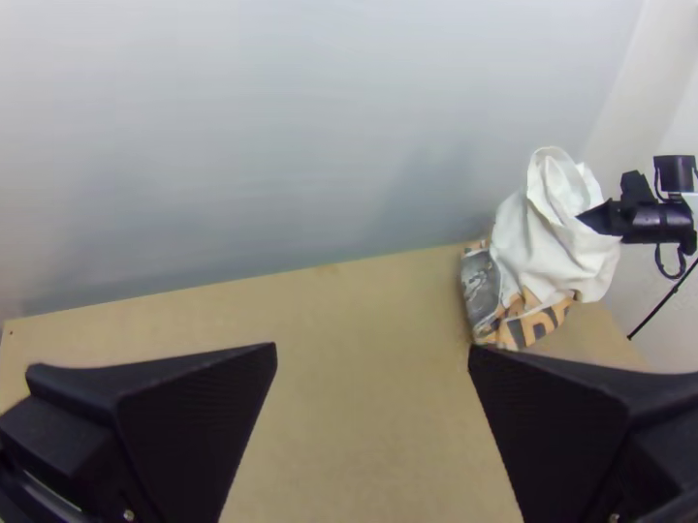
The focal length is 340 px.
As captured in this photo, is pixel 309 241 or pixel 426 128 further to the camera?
pixel 309 241

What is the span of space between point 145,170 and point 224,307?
0.823 feet

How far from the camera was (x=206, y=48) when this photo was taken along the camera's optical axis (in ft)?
1.188

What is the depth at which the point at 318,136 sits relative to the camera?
0.537 metres

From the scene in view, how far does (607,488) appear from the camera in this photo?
3.6 centimetres

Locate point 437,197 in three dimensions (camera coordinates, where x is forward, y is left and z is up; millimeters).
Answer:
(758, -207, 153)

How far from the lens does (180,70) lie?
367mm

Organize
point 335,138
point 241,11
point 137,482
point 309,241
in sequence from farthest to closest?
point 309,241
point 335,138
point 241,11
point 137,482

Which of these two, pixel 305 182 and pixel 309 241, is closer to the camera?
pixel 305 182

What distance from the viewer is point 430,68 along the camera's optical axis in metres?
0.514

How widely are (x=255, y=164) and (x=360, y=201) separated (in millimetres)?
236

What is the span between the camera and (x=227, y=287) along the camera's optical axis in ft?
1.613

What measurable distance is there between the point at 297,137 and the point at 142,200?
0.281 m

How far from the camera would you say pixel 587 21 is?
1.667 ft

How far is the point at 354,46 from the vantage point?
0.443 meters

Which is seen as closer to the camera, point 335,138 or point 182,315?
point 182,315

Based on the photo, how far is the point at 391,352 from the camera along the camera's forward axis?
0.465m

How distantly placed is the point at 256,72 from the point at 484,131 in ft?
1.658

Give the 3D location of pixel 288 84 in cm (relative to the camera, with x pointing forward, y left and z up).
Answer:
(45.3, 9.5, 26.8)

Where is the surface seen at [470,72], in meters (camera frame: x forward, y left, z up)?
(0.546, -0.231, 0.372)

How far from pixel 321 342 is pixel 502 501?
333 millimetres

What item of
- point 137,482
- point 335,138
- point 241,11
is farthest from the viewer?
point 335,138

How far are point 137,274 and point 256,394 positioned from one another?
0.597 metres
